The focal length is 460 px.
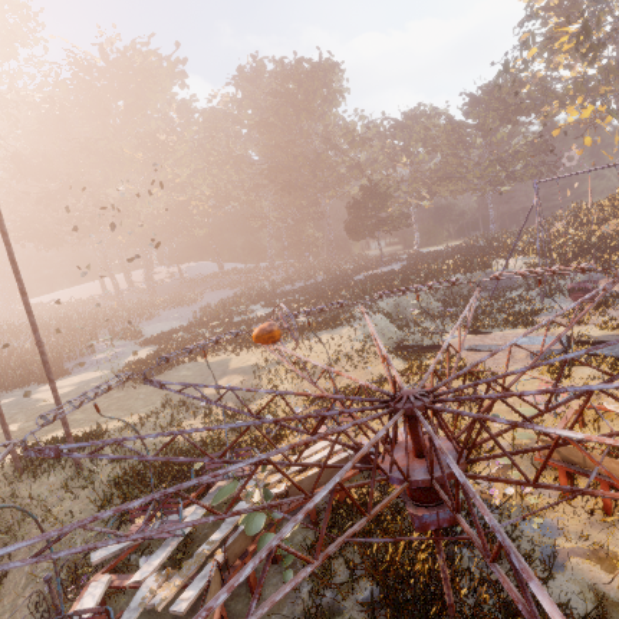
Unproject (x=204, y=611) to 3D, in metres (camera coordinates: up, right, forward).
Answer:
(-1.76, -0.61, 2.71)

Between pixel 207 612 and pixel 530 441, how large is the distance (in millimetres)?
9693

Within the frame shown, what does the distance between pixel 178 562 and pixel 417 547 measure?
4777 millimetres

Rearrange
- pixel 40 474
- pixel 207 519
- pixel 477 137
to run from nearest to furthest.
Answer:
pixel 207 519
pixel 40 474
pixel 477 137

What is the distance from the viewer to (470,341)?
20.0 metres

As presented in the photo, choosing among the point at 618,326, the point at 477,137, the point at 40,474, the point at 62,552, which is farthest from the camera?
the point at 477,137

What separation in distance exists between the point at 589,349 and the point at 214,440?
34.3 ft

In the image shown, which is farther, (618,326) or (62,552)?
(618,326)

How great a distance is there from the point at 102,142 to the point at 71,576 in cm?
5503

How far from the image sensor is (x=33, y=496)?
39.4ft

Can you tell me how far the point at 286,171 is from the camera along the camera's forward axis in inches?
2242

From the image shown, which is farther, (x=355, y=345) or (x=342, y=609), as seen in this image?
(x=355, y=345)

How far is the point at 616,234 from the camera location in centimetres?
3189

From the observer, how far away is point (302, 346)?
21396 millimetres

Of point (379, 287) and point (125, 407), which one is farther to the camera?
point (379, 287)

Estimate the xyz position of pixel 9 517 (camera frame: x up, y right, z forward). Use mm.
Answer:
(-5201, -7507, 11643)

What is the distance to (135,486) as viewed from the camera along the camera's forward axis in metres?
11.8

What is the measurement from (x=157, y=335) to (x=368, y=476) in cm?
2712

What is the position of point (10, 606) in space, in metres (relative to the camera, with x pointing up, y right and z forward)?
(-6.08, -6.11, 9.54)

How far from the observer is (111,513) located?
4.17 metres

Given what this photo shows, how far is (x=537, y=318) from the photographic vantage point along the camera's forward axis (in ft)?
67.1

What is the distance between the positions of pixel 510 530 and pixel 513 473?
1.09 meters

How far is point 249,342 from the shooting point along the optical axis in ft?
80.7
